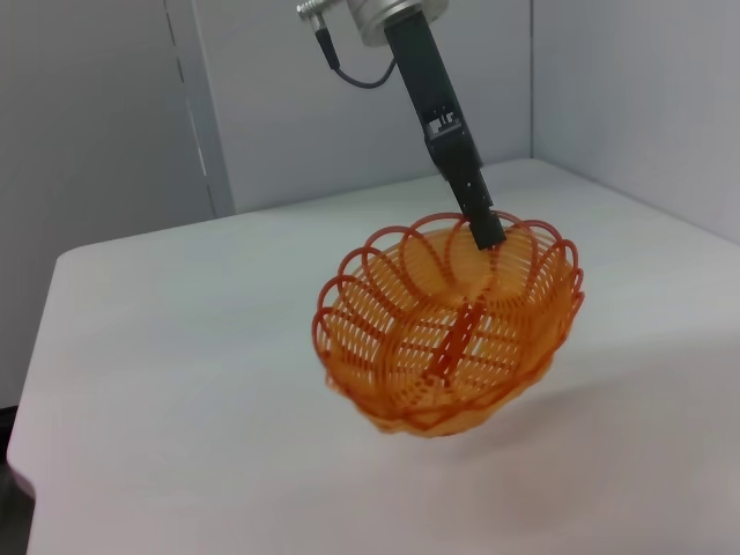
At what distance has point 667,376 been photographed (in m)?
0.446

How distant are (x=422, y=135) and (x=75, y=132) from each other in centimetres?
50.8

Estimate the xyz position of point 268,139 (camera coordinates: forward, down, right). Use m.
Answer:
(0.824, -0.164, -0.127)

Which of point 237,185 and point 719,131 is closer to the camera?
point 719,131

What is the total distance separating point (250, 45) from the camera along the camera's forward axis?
2.553ft

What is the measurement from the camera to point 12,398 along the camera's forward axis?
1.143 metres

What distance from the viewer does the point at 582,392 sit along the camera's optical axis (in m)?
0.441

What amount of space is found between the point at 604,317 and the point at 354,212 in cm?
36.1

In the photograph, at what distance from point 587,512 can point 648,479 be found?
0.135 feet

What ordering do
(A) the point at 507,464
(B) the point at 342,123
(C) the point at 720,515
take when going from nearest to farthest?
(C) the point at 720,515
(A) the point at 507,464
(B) the point at 342,123

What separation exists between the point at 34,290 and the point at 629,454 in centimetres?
96.8

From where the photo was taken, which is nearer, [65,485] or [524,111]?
[65,485]

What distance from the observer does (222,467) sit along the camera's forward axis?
412 millimetres

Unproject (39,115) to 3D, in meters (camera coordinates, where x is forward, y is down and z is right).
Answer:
(0.989, -0.230, -0.472)

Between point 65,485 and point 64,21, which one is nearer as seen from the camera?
point 65,485

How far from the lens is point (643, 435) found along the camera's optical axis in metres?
0.397

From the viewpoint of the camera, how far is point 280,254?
71.0 cm

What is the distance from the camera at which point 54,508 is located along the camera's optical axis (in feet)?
1.298

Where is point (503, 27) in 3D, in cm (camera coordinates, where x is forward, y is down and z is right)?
(85.4, -30.5, 15.3)

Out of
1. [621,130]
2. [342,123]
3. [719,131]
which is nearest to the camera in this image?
[719,131]

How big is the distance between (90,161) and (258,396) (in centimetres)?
70.1

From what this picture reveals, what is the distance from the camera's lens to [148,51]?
3.284 ft

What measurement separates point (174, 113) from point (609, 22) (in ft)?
2.073
